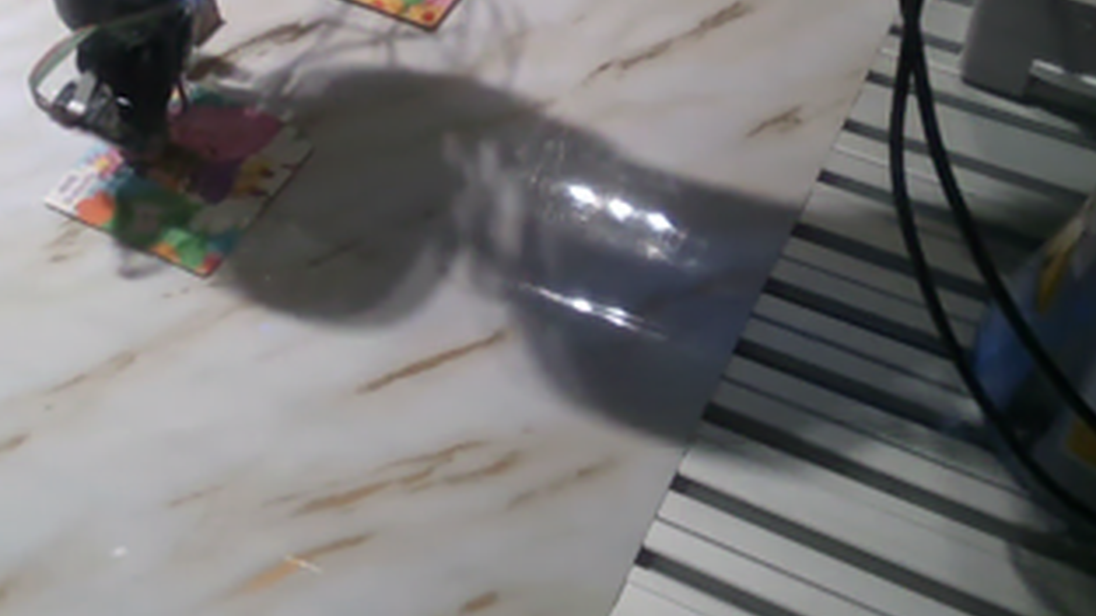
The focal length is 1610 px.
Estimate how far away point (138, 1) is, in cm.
83.3
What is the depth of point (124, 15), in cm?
83.5
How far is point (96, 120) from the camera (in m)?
0.868
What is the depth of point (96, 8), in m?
0.832
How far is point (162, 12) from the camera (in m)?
0.848
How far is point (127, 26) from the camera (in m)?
0.842
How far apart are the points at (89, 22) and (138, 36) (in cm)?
2.6
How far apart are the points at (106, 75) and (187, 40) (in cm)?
8.6
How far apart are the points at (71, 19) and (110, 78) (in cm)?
4.2
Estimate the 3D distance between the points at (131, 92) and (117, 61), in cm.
4.2
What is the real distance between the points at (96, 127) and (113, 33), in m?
0.059
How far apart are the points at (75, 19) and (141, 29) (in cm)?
3.5
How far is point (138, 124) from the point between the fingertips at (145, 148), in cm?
5.2
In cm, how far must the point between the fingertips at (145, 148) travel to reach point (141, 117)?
5.4
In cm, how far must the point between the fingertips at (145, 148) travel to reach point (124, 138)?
6.4
